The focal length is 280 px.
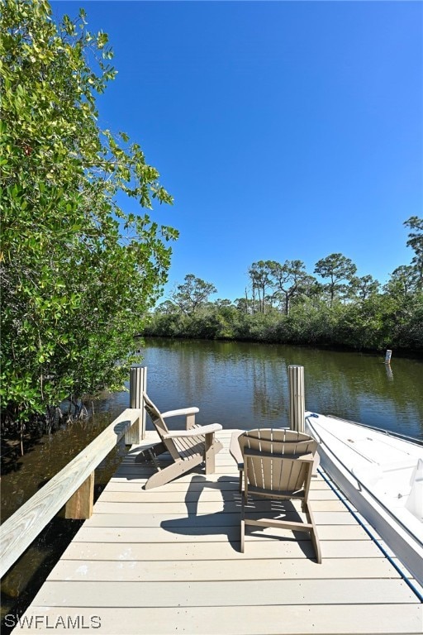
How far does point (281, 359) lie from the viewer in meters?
20.0

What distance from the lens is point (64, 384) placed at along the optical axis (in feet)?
14.9

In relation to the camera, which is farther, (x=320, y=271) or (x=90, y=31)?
(x=320, y=271)

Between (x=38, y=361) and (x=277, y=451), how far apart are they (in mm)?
3150

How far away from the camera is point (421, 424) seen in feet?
24.8

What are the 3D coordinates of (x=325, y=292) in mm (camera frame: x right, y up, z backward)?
(17215, 3791, -42438)

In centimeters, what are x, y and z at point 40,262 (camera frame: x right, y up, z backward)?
(-186, 60, -307)

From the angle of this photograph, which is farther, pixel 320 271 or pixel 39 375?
pixel 320 271

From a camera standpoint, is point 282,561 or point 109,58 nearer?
point 282,561

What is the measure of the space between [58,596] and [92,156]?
4074 millimetres

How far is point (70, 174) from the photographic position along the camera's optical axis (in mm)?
2939

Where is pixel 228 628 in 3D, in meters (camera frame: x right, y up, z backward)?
(0.09, -1.60, -1.45)

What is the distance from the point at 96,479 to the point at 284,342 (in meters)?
29.4

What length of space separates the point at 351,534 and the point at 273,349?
25154 mm

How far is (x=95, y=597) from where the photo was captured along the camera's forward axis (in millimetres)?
1618

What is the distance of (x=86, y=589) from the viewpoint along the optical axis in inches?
65.6

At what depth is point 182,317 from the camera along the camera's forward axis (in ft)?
136

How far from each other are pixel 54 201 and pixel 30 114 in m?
0.75

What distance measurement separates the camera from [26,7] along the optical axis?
9.80 feet

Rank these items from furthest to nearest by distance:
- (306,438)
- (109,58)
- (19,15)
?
1. (109,58)
2. (19,15)
3. (306,438)

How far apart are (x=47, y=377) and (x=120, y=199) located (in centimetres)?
317

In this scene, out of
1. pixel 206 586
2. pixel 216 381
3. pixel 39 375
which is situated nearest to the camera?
pixel 206 586

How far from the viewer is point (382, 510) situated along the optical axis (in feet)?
7.38
